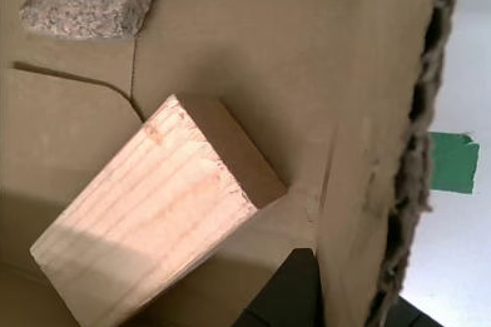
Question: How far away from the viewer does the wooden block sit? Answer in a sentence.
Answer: It's about 20.9 cm away.

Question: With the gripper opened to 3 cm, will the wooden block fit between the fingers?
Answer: no

